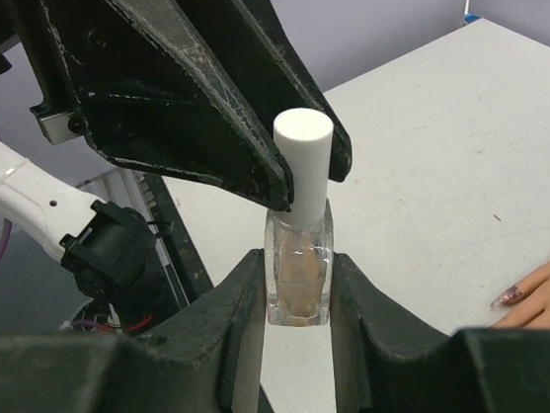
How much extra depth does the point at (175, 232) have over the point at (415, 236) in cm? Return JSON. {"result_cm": 10.4}
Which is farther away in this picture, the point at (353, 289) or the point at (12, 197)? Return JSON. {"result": "point at (12, 197)"}
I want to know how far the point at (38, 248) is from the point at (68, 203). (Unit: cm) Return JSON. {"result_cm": 28.1}
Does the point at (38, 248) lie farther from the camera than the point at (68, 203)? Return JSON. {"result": true}
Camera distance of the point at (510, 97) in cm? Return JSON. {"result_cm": 66.1}
